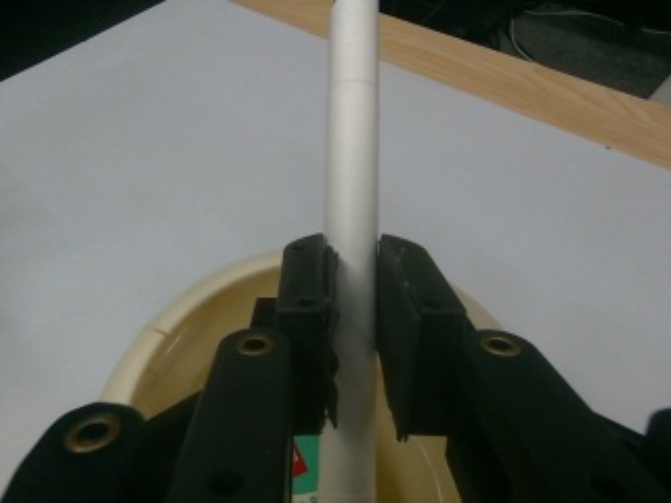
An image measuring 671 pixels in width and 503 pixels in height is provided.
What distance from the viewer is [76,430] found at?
0.058 m

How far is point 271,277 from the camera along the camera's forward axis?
105 mm

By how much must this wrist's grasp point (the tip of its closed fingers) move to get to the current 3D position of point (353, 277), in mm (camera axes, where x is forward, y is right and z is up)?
(-14, 2, 1)

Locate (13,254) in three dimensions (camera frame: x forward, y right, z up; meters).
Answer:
(0.242, -0.180, -0.002)

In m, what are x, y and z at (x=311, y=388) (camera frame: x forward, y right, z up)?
(0.079, -0.004, -0.024)

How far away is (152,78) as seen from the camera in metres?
0.346

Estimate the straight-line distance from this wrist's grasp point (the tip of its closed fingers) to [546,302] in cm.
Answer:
14.5

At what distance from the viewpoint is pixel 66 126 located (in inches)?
12.28

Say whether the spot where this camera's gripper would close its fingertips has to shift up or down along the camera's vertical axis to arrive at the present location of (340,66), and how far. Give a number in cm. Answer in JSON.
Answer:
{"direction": "up", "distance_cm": 5.4}

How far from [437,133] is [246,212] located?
0.133 m

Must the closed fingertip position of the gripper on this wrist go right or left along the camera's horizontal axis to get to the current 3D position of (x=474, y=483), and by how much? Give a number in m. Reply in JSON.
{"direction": "right", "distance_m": 0.019}

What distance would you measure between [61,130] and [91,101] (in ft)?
0.119

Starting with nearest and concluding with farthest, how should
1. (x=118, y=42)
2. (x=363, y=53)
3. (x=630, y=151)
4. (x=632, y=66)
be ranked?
(x=363, y=53), (x=630, y=151), (x=118, y=42), (x=632, y=66)

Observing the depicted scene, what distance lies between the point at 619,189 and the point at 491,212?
2.95 inches

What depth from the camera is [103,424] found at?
0.060 meters

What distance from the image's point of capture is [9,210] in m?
0.263

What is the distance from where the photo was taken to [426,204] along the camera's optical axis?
0.849 ft

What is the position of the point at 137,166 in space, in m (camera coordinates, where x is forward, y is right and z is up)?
(0.283, -0.127, 0.054)

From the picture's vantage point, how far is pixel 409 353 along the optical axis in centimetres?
7.6

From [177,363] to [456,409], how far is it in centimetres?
6.9

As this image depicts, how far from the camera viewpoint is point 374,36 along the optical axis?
0.121 m

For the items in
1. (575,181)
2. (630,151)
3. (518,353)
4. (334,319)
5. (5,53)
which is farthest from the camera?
(5,53)

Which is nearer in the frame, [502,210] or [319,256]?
[319,256]

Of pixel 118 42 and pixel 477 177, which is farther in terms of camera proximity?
pixel 118 42

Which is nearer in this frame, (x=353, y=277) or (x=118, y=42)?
(x=353, y=277)

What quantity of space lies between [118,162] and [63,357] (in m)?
0.136

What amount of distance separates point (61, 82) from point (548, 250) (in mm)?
369
